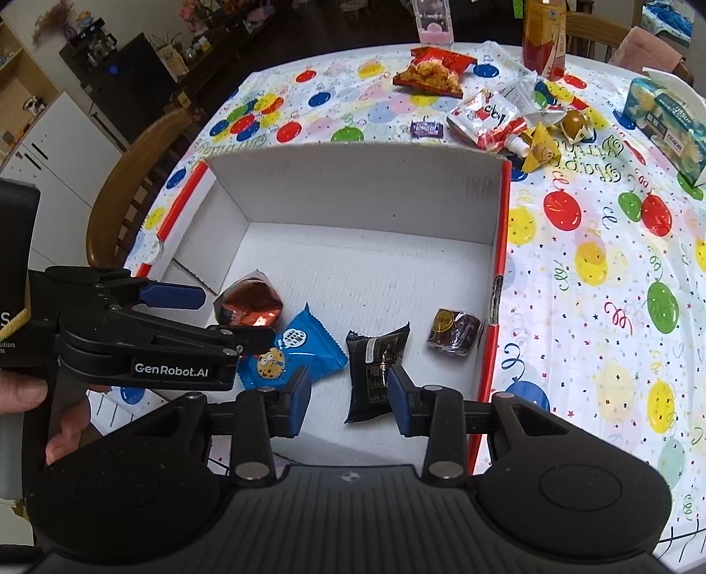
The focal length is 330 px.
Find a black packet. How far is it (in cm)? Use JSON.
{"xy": [375, 366], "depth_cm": 23.5}
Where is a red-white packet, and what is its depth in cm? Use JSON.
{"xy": [485, 117], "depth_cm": 31.1}
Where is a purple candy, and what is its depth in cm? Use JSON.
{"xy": [426, 129], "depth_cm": 36.0}
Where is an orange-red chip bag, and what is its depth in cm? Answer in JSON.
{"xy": [430, 73], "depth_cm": 36.8}
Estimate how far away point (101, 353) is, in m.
0.100
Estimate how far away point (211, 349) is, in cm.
13.8
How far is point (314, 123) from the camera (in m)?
0.432
